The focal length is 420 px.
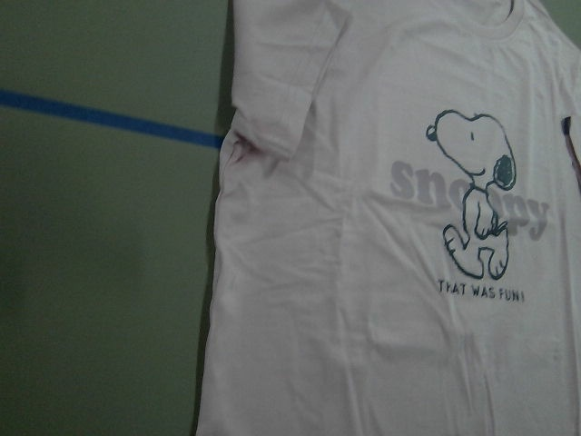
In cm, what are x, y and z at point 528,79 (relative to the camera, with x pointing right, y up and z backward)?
(26.9, 15.9, -47.6)

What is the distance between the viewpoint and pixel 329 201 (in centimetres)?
33.0

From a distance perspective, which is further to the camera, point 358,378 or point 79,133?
point 358,378

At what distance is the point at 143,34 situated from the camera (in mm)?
286

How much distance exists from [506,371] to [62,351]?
36.4cm

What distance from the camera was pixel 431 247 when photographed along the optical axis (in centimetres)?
36.9

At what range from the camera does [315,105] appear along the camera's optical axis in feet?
1.120

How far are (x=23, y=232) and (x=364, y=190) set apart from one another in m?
0.240

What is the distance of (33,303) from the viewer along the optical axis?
23.4cm

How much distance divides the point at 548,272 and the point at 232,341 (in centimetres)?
34.4

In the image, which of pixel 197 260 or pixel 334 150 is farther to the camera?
pixel 334 150

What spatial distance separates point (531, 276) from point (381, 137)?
0.702 feet

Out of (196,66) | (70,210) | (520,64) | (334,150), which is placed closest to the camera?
(70,210)

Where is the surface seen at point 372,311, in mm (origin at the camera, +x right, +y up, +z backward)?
(64, -71, -331)

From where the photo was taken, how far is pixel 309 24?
0.349 metres

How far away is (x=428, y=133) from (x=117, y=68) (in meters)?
0.267

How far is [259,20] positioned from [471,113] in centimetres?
23.1

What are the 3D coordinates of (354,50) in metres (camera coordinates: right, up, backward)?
(0.055, 0.148, -0.368)

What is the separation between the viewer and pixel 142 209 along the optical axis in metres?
0.268

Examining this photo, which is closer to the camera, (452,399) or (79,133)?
(79,133)

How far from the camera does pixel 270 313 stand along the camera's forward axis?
0.961 feet

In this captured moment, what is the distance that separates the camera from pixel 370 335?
32.7 cm

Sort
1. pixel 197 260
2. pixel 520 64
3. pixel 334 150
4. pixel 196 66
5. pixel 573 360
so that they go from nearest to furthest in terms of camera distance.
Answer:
pixel 197 260, pixel 196 66, pixel 334 150, pixel 573 360, pixel 520 64
